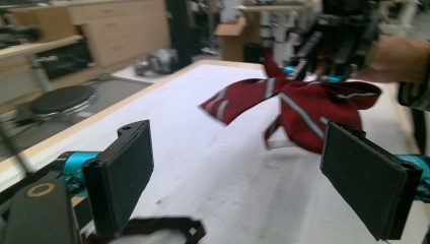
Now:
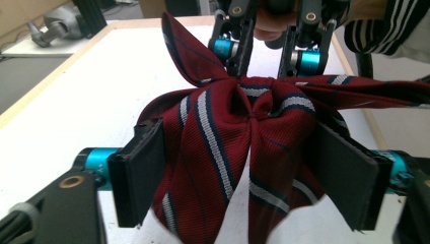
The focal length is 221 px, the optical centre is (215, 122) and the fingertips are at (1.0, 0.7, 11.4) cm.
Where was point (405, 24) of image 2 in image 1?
out of view
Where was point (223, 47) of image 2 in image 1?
[288, 69]
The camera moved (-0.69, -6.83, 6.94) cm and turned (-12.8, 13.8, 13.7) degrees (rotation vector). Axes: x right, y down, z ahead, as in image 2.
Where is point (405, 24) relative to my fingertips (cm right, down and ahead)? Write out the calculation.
In image 1: out of view, so can't triangulate
Depth by eye ~ 19.3 cm
Right of the camera ~ 16.8 cm
Down from the camera ~ -8.6 cm
Offset = (right, down, depth) - fingertips = (16.8, -8.6, 19.3) - (1.0, 0.7, 11.4) = (15.8, -9.3, 7.9) cm
Between the fingers? no
